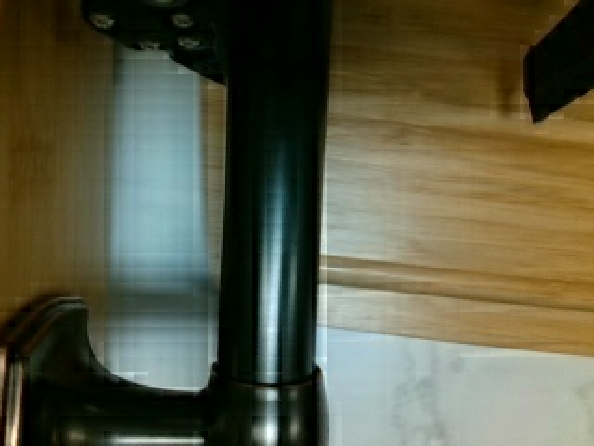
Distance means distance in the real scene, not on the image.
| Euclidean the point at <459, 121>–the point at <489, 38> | 2.9 cm |
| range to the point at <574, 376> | 21.9 cm |
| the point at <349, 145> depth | 19.1 cm |
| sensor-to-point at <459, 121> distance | 19.3 cm |
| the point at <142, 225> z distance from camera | 20.3 cm |
